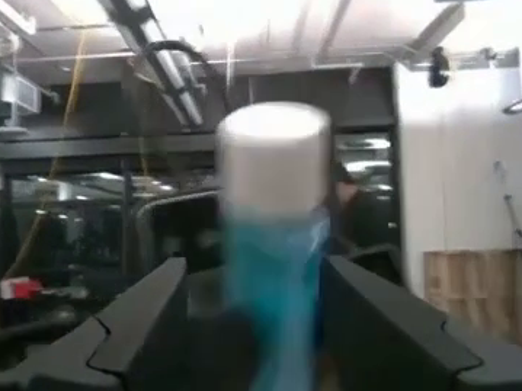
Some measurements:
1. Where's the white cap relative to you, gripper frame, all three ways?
2 millimetres to the right, 33 millimetres up and 2 millimetres back, gripper frame.
